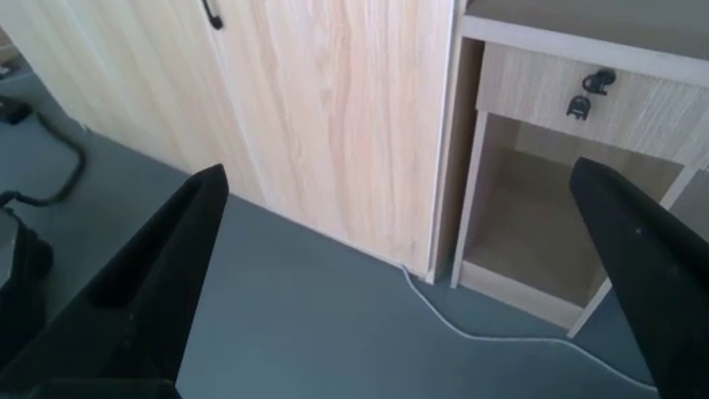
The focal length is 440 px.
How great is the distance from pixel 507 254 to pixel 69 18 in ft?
3.36

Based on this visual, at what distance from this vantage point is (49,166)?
4.092 ft

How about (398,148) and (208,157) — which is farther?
(208,157)

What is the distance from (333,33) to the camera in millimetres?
610

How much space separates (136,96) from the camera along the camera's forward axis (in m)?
1.00

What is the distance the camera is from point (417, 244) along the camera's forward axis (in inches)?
34.70

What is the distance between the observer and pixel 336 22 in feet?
1.96

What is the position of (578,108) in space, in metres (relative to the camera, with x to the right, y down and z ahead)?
(0.264, -0.107, 0.517)

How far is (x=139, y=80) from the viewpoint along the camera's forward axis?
3.088 feet

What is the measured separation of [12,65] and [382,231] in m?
1.48

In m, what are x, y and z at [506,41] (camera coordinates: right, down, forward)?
(0.175, -0.182, 0.505)

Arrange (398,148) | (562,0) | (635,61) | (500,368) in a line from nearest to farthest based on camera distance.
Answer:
1. (635,61)
2. (562,0)
3. (398,148)
4. (500,368)

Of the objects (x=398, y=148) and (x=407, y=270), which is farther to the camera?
(x=407, y=270)

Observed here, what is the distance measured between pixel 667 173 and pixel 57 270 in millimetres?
1239

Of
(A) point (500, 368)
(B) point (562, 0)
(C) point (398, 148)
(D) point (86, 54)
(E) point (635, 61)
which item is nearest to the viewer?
(E) point (635, 61)

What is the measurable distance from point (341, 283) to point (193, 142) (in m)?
0.47

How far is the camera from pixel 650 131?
1.701ft

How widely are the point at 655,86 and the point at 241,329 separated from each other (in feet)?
2.79

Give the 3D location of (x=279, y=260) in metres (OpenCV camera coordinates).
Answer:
(-0.177, 0.146, 1.052)

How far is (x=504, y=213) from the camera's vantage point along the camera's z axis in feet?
3.19

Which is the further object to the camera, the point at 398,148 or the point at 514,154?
the point at 514,154

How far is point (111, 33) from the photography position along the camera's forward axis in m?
0.87

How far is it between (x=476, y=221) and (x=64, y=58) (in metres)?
1.01
